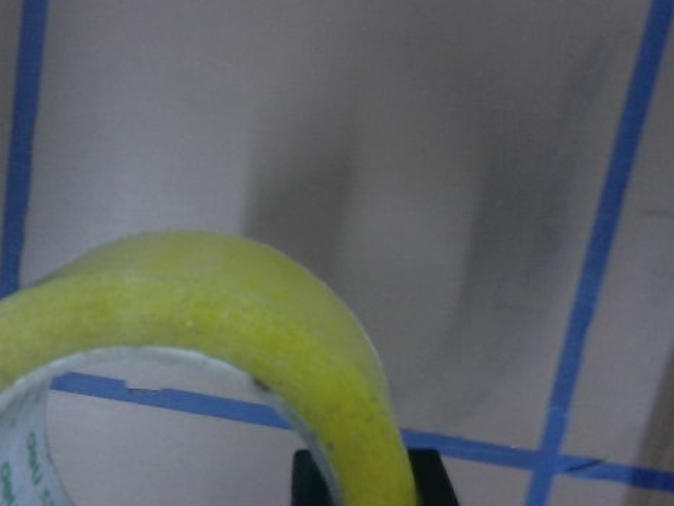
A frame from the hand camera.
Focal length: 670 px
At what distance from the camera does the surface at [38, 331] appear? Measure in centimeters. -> Around 12.2 cm
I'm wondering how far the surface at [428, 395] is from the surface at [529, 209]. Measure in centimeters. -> Around 9.1 cm
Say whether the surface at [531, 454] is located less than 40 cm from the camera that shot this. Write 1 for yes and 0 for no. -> 1
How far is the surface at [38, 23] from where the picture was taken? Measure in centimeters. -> Around 26.0 cm
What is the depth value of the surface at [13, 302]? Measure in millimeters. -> Around 122 mm
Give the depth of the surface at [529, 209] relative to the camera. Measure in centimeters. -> Around 28.1 cm
